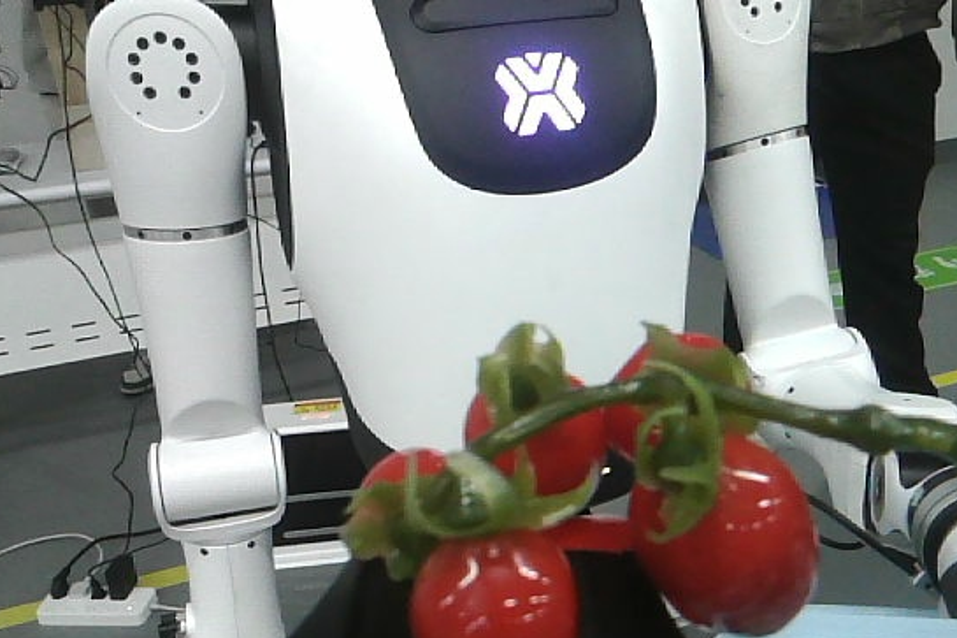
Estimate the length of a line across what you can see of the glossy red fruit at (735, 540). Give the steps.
Real span ≈ 1.9 cm
Edge pixels: (656, 586), (806, 501)
Apparent span = √((806 - 656)² + (586 - 501)²) = 172 px
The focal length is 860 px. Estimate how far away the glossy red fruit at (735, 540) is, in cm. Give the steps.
Distance from the camera = focal length · real span / apparent span = 860 · 1.9 / 172 = 9.5 cm
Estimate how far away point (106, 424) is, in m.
2.550
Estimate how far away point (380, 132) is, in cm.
52.9
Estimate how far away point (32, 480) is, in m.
2.299
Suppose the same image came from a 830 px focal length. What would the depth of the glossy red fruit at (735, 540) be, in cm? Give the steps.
Distance from the camera = focal length · real span / apparent span = 830 · 1.9 / 172 = 9.2 cm
